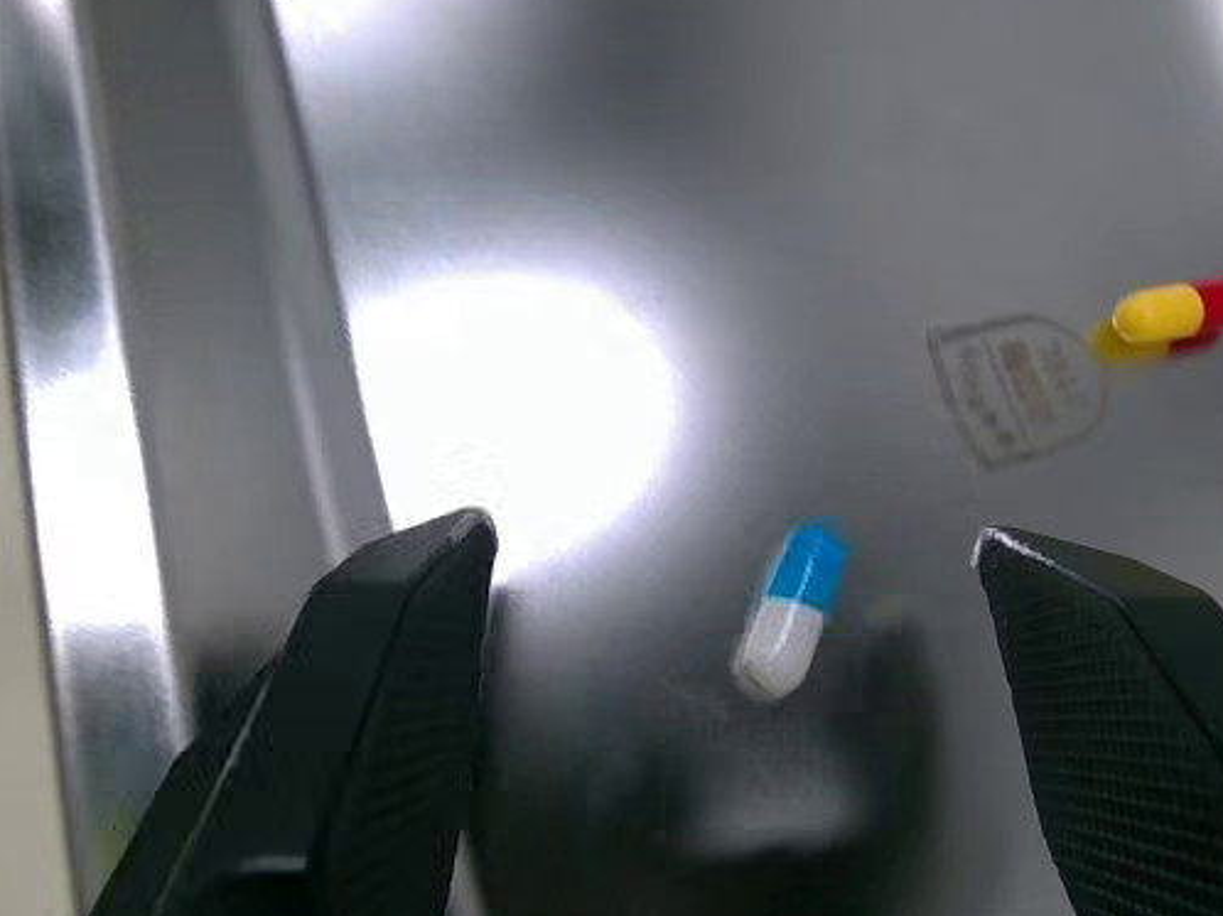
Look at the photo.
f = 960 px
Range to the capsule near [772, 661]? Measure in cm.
11.2cm
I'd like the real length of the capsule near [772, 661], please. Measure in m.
0.022m
